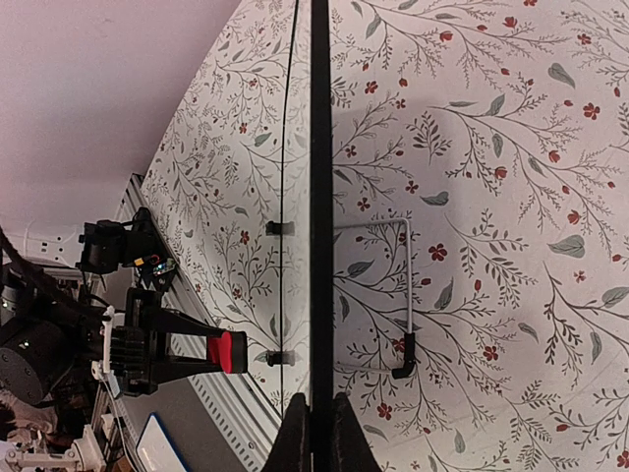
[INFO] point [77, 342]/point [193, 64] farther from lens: point [193, 64]
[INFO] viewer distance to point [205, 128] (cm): 53.0
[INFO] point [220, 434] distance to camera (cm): 43.8
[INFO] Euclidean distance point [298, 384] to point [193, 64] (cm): 63.4
